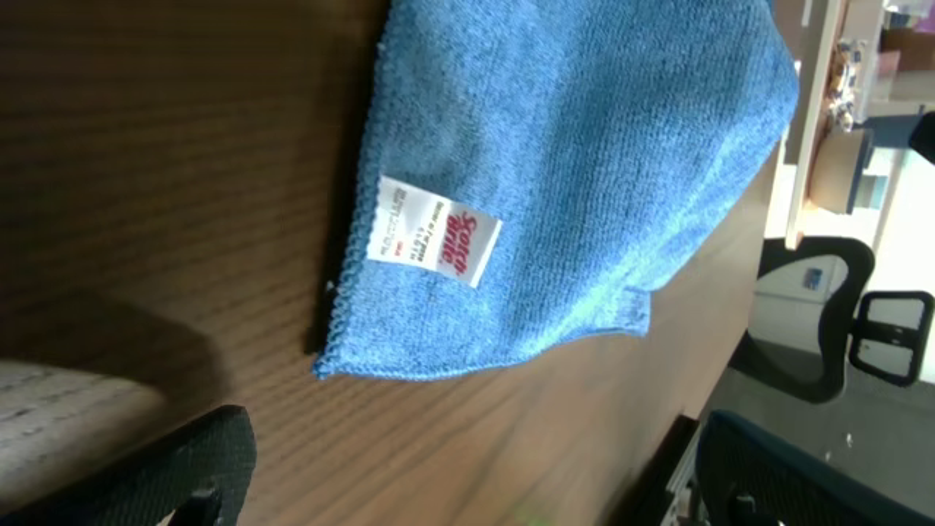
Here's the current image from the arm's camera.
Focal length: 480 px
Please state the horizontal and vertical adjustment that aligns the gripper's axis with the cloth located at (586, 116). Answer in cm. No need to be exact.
Right 4 centimetres / up 4 centimetres.

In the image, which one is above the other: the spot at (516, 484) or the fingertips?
The fingertips.

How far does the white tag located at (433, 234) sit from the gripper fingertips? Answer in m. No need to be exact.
Roughly 0.05 metres.

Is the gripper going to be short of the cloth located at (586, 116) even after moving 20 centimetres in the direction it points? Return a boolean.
False

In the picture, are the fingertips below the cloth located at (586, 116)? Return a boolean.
True.

